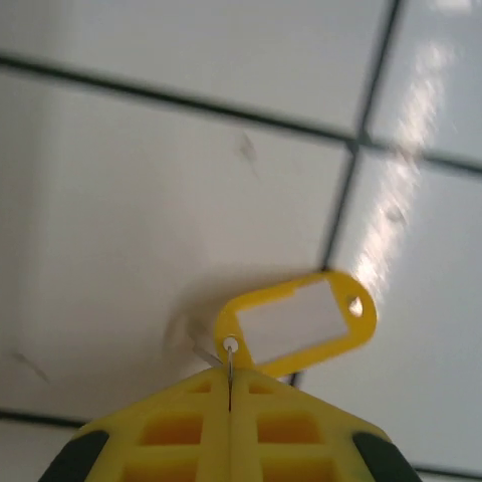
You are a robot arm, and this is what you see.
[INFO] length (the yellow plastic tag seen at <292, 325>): 0.046 meters
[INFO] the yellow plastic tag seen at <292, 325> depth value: 0.109 meters
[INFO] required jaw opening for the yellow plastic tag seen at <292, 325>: 0.024 meters
